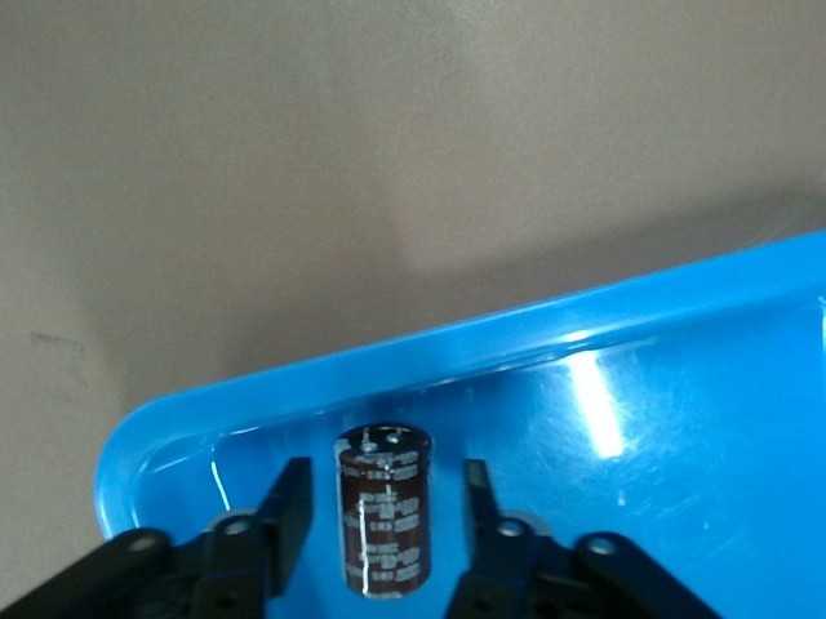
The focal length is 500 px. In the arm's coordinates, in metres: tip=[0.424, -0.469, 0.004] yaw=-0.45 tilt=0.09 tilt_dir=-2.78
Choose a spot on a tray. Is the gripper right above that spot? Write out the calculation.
Tray: at (671, 426)
Spot straight below the gripper: (385, 503)
Gap right in the picture ≈ 0.091 m
Gap up in the picture ≈ 0.026 m
Picture right, in the arm's axes = (cos(yaw), sin(yaw)) = (cos(-0.45), sin(-0.45)) = (0.900, -0.435)
Picture up, in the arm's axes = (-sin(yaw), cos(yaw)) = (0.435, 0.900)
Move = gap right * picture right + gap up * picture up = 0.091 * (0.900, -0.435) + 0.026 * (0.435, 0.900) = (0.093, -0.016) m
Goal = tip + move = (0.424, -0.469) + (0.093, -0.016) = (0.517, -0.485) m
Length of the move = sqrt(0.093^2 + (-0.016)^2) = 0.094 m
Lined up (within 0.02 m)? 0.094 >= 0.02, so no
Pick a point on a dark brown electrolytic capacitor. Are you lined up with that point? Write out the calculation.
Dark brown electrolytic capacitor: at (382, 512)
Spot straight below the gripper: (385, 503)
Gap right in the picture ≈ 0.003 m
Gap up in the picture ≈ 0.012 m
Picture right, in the arm's axes = (cos(yaw), sin(yaw)) = (cos(-0.45), sin(-0.45)) = (0.900, -0.435)
Picture up, in the arm's axes = (-sin(yaw), cos(yaw)) = (0.435, 0.900)
Move = gap right * picture right + gap up * picture up = 0.003 * (0.900, -0.435) + 0.012 * (0.435, 0.900) = (0.008, 0.009) m
Goal = tip + move = (0.424, -0.469) + (0.008, 0.009) = (0.432, -0.460) m
Length of the move = sqrt(0.008^2 + 0.009^2) = 0.012 m
Lined up (within 0.02 m)? 0.012 < 0.02, so yes
